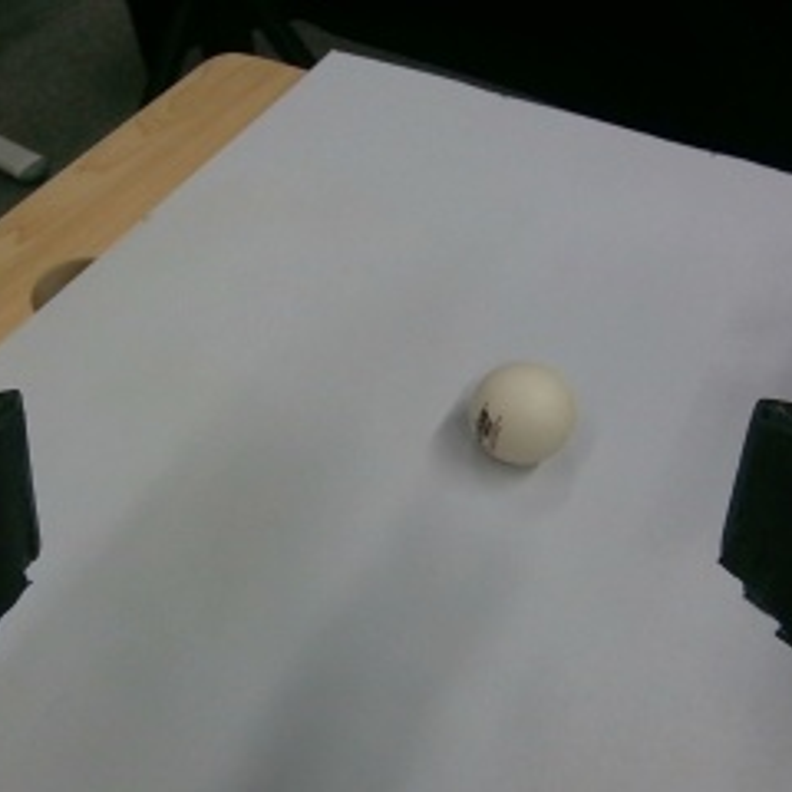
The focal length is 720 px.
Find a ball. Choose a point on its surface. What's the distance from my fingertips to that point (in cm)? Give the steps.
Where the fingertips would meet: at (374, 444), depth ≈ 11.4 cm
Ball: at (523, 410), depth ≈ 26.5 cm
Ahead = object depth − fingertip depth = 26.5 − 11.4 = 15.1 cm
Right of the fingertips ≈ 6.8 cm
Down from the fingertips ≈ -0.2 cm
Distance = √(ahead² + right² + down²) = √(15.1² + 6.8² + (-0.2)²) = 16.6 cm
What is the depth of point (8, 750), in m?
0.235
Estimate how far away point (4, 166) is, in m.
1.435
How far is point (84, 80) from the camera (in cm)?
166.7
